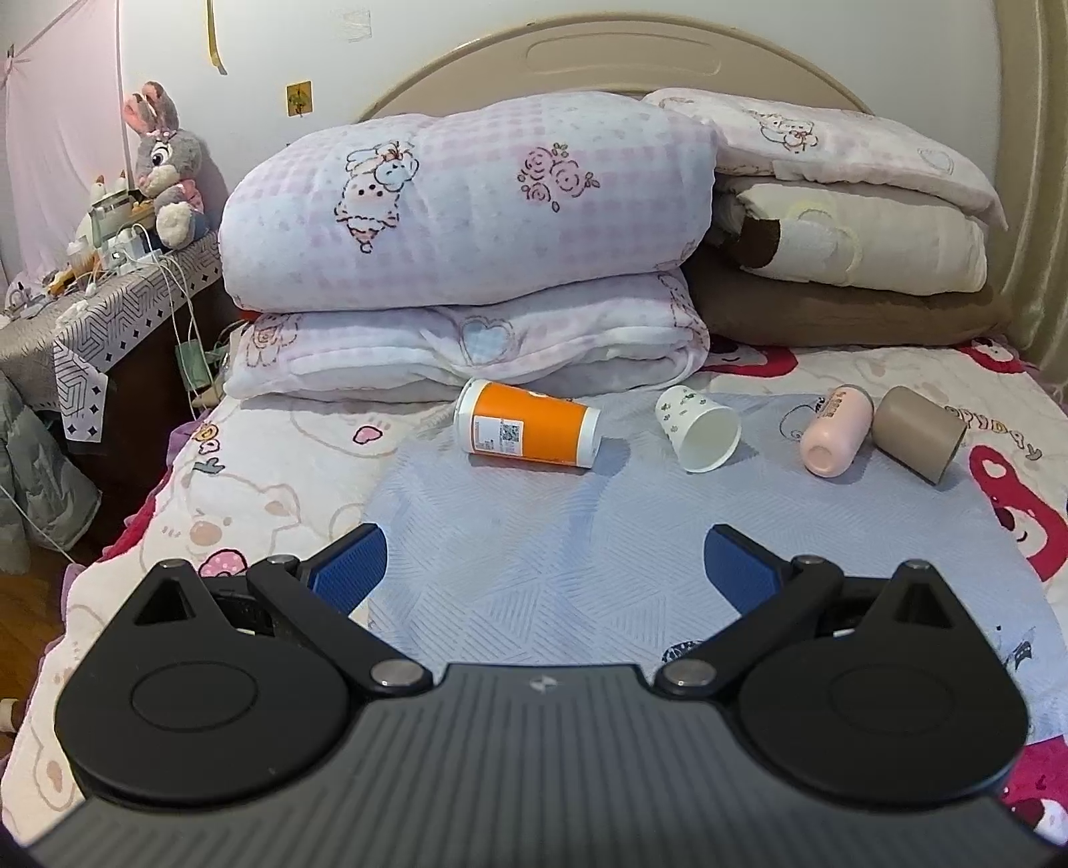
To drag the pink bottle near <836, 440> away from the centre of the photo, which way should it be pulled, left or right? right
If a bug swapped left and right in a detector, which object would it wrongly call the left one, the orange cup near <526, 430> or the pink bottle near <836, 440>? the pink bottle
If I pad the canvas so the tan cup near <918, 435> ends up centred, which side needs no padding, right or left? left
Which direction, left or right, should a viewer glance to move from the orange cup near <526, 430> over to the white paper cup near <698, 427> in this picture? right
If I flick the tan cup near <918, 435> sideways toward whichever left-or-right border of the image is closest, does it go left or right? right
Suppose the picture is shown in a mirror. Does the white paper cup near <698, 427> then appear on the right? no
